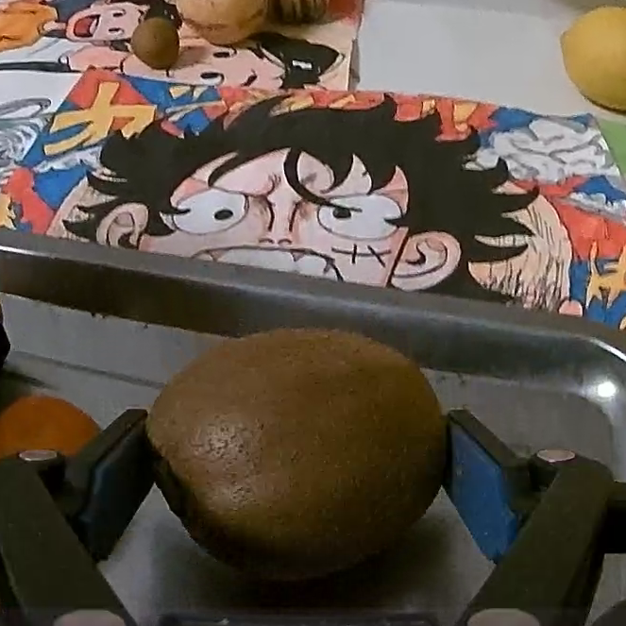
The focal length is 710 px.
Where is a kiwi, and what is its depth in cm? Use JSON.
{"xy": [296, 451], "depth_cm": 11.7}
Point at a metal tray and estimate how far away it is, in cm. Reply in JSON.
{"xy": [621, 379], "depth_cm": 18.9}
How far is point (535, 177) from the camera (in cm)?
29.2
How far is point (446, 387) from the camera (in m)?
0.200
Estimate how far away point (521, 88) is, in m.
0.359
